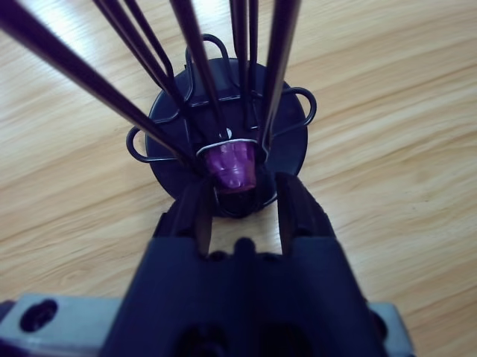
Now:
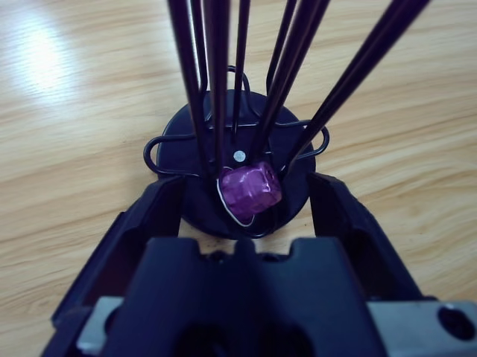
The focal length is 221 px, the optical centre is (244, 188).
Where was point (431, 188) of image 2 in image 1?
[445, 149]
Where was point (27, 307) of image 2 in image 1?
[59, 280]
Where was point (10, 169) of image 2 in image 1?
[26, 166]
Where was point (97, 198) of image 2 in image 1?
[100, 185]
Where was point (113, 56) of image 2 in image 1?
[95, 40]
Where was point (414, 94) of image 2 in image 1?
[432, 35]
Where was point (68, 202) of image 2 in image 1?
[78, 191]
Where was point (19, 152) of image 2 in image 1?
[30, 149]
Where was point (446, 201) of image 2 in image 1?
[462, 163]
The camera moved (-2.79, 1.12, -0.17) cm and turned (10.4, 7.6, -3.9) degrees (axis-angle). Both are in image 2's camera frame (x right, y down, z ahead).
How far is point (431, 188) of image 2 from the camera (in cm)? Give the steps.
Match in image 1: (445, 149)
Lens distortion: small
With the camera's turn undone = (445, 149) rotated by (-10.4, -7.6, 3.9) degrees = (396, 203)
Parallax in x = 396 - 431 = -35 px
Pixels from centre = 396 - 244 = 152 px
Depth = (focal length * move right - pixels from centre * move ahead) / parallax = (221 * (-2.79) - 152 * (-0.17)) / (-35) = (-616.59 - (-25.84)) / (-35) = -590.75 / (-35) = 16.9 cm
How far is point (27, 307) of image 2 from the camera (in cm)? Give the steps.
Match in image 1: (59, 280)
Lens distortion: too large to triangulate
Depth ≈ 12.4 cm
